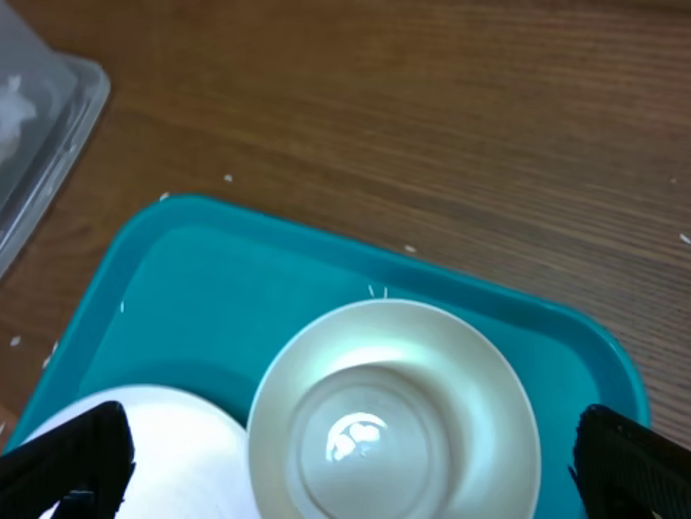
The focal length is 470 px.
[request] what's the side-to-side gap from the fingers to the small bowl at pixel 392,424
Answer in cm. Just the number. Positive means right.
[reply] 1.3
[request] Compute the distance along the gripper's forward axis from the finger tips to the small bowl at pixel 392,424. Answer in cm. Just the number.
[reply] 4.3
